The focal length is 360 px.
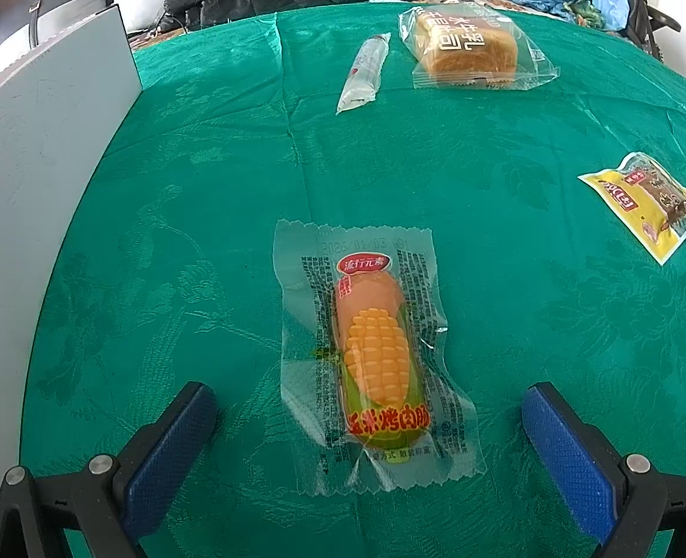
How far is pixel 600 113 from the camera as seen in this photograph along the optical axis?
21.6 centimetres

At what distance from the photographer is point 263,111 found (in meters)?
0.219

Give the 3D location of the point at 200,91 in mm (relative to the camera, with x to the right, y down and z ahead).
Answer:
(-121, -155, 254)

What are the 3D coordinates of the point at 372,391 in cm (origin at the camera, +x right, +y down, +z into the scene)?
(0.8, 3.0, 9.3)

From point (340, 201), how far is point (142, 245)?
98mm

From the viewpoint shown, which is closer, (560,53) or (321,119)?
(321,119)

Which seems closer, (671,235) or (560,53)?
(671,235)

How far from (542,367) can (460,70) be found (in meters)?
0.207

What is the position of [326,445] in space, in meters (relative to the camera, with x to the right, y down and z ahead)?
(-0.006, 0.051, 0.101)

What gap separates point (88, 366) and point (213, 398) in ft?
0.214

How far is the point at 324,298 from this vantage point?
5.16 inches

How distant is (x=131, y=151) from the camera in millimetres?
210

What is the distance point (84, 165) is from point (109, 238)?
0.260 feet

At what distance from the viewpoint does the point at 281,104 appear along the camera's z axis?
224mm

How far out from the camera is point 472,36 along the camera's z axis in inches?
7.83

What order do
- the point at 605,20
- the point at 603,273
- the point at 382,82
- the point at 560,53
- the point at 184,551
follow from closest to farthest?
1. the point at 184,551
2. the point at 603,273
3. the point at 382,82
4. the point at 560,53
5. the point at 605,20

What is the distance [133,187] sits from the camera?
18.4 cm

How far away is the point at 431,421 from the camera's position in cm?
10.3

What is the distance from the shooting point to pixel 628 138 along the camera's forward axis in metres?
0.196

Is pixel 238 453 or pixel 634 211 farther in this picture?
pixel 634 211

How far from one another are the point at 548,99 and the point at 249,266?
0.253 meters

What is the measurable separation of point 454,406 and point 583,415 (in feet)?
0.158

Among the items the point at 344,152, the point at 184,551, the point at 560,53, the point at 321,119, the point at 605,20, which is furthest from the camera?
the point at 605,20
